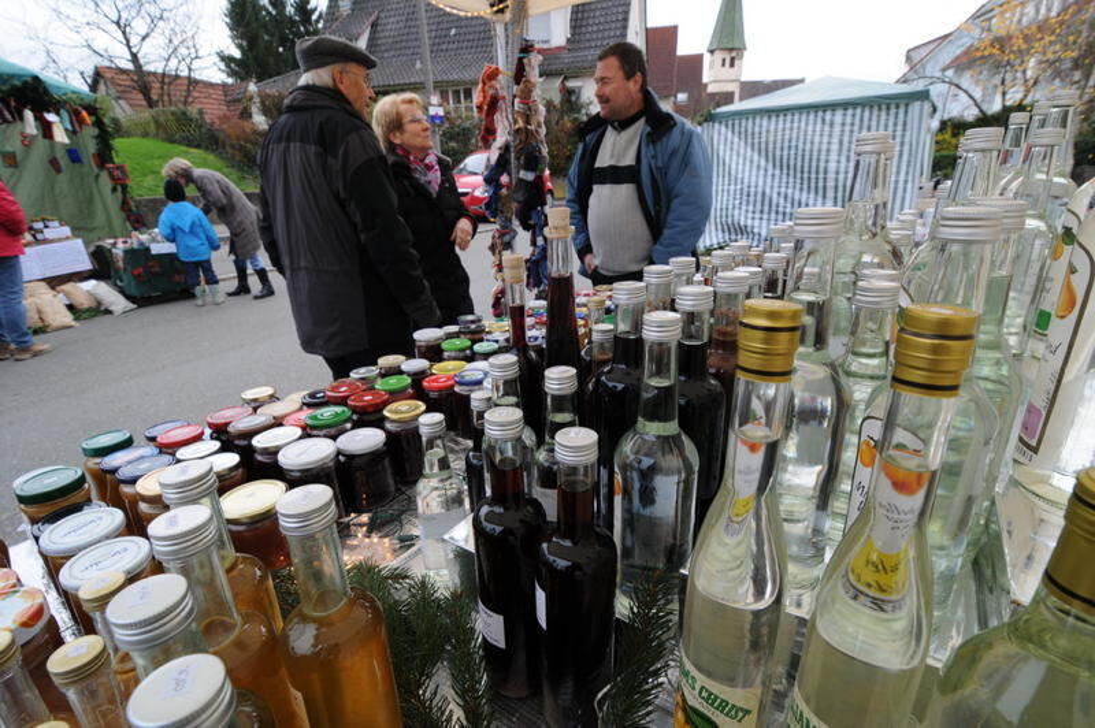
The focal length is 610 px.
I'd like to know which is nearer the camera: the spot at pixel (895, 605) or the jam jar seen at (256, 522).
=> the spot at pixel (895, 605)
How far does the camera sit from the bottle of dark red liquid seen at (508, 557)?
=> 54.9 centimeters
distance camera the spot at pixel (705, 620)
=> 46.7 centimeters
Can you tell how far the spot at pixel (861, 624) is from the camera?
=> 41.0 centimeters
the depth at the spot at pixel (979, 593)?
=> 51.1 centimeters
